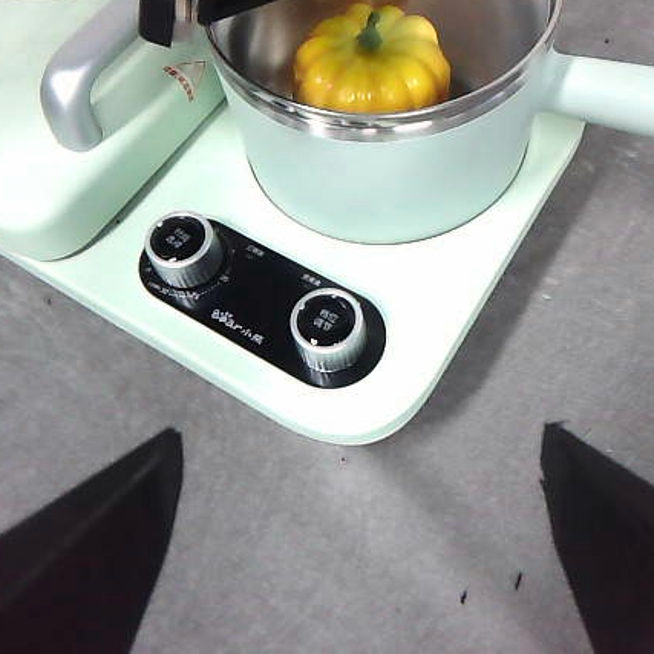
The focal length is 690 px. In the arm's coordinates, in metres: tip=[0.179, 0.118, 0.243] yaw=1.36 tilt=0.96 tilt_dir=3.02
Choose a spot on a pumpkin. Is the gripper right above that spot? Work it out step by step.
Pumpkin: at (372, 60)
Going straight down, the gripper lands at: (419, 626)
Offset right in the picture ~ -0.006 m
Offset up in the picture ~ 0.235 m
Picture right, in the arm's axes = (cos(yaw), sin(yaw)) = (cos(1.36), sin(1.36)) = (0.209, 0.978)
Picture up, in the arm's axes = (-sin(yaw), cos(yaw)) = (-0.978, 0.209)
Move = offset right * picture right + offset up * picture up = -0.006 * (0.209, 0.978) + 0.235 * (-0.978, 0.209) = (-0.231, 0.043) m
Goal = tip + move = (0.179, 0.118) + (-0.231, 0.043) = (-0.052, 0.161) m
Length of the move = sqrt((-0.231)**2 + 0.043**2) = 0.235 m
Lined up (within 0.02 m)? 0.235 >= 0.02, so no
